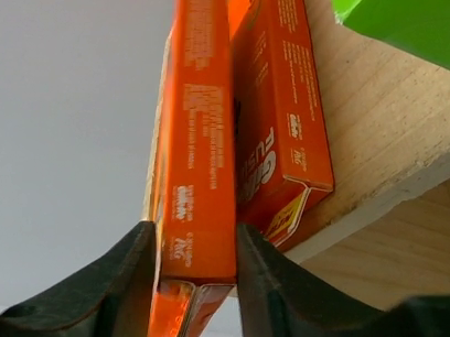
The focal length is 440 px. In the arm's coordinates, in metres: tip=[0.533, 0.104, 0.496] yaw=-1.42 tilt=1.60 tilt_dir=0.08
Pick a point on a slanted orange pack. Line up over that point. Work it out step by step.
Slanted orange pack: pixel (192, 207)
Spot straight below the gripper: (187, 224)
Gap right in the image ≈ 0.007 m
Gap up in the image ≈ 0.002 m
Image right, in the arm's axes = (cos(yaw), sin(yaw)) = (cos(-1.42), sin(-1.42)) = (0.150, -0.989)
Image up, in the arm's axes = (-sin(yaw), cos(yaw)) = (0.989, 0.150)
Move = gap right × image right + gap up × image up = 0.007 × (0.150, -0.989) + 0.002 × (0.989, 0.150) = (0.003, -0.007) m
New position = tip + move = (0.533, 0.104) + (0.003, -0.007) = (0.536, 0.097) m
Distance to move = √(0.003² + (-0.007)²) = 0.008 m
Lined up already (within 0.02 m)? 0.008 < 0.02, so yes
